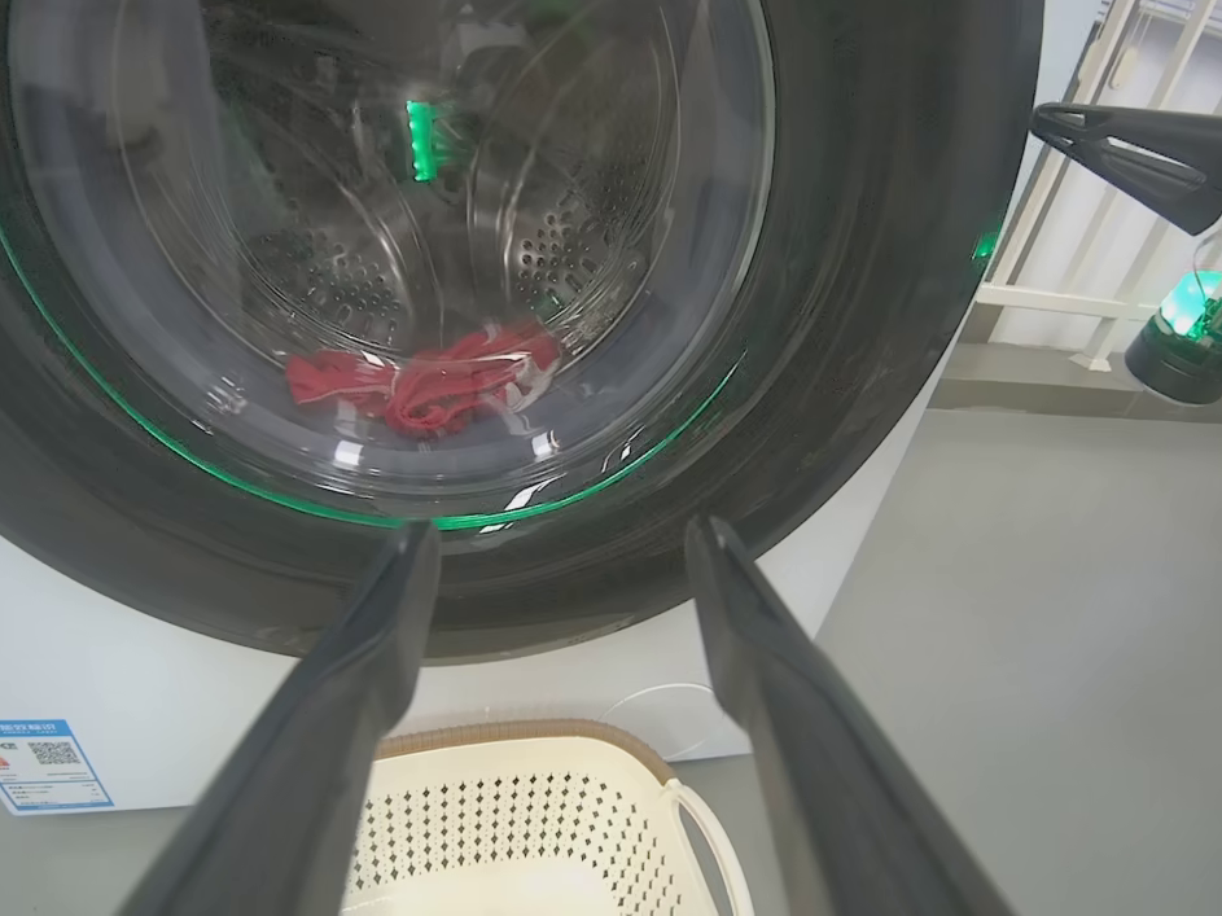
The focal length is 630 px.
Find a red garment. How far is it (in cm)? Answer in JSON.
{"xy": [490, 369], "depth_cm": 36.9}
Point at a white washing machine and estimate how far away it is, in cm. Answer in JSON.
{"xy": [242, 272], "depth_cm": 32.1}
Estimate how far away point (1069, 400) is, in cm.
128.6
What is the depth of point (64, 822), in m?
0.44
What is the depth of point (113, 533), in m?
0.28
